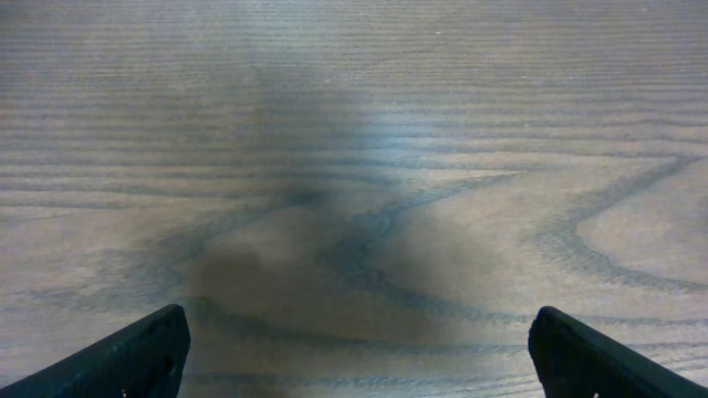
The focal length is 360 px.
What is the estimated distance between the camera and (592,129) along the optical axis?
0.680ft

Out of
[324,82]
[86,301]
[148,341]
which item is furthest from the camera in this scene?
[324,82]

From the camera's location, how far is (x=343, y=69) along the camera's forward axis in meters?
0.207

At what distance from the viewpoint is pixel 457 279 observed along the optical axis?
17.3cm

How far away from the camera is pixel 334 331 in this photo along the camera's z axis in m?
0.161

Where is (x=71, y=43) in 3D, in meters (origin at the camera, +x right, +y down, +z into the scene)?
(-0.160, -0.088, 0.199)

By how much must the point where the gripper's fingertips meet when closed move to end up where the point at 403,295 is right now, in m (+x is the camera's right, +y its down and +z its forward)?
(0.023, 0.011, 0.073)

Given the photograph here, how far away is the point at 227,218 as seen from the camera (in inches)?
6.84

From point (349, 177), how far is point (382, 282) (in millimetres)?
55

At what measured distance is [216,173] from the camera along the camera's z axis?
18.1 cm

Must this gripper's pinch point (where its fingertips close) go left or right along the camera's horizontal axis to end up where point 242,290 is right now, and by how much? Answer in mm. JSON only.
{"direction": "left", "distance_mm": 51}

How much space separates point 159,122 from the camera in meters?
0.187

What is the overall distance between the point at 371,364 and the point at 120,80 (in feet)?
0.644

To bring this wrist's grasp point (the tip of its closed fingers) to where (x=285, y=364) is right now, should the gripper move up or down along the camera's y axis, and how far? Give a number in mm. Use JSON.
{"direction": "down", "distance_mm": 38}

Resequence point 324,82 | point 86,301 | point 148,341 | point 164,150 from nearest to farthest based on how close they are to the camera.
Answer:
1. point 148,341
2. point 86,301
3. point 164,150
4. point 324,82

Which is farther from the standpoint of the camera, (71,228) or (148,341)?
(71,228)

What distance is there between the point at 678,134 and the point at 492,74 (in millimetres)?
115

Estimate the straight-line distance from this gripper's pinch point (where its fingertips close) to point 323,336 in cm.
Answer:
7.1

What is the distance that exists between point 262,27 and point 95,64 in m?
0.094

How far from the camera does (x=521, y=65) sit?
0.717 feet

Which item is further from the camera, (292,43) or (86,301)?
(292,43)

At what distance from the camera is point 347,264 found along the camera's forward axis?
0.561 feet

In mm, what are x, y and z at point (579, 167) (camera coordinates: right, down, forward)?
(124, -18, 198)

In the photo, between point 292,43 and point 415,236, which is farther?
point 292,43

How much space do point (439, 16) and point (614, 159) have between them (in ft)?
0.443

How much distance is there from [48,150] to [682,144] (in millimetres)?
347

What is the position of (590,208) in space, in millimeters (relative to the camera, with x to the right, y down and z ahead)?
(125, 5, 191)
